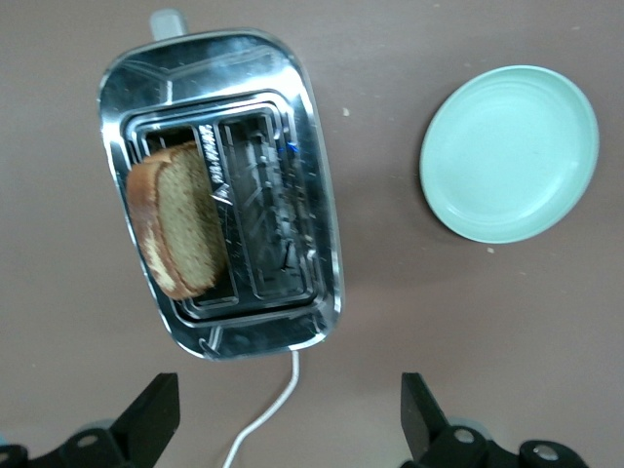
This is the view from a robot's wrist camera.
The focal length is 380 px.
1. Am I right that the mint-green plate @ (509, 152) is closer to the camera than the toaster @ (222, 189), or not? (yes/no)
no
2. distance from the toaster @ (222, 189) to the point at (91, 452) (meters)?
About 0.202 m apart.
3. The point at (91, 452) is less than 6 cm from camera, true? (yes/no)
no
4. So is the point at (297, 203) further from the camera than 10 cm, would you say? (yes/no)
yes
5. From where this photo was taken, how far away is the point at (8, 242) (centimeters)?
It's about 47.1 cm away.
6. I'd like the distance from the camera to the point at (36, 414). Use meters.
The depth is 0.551 m.
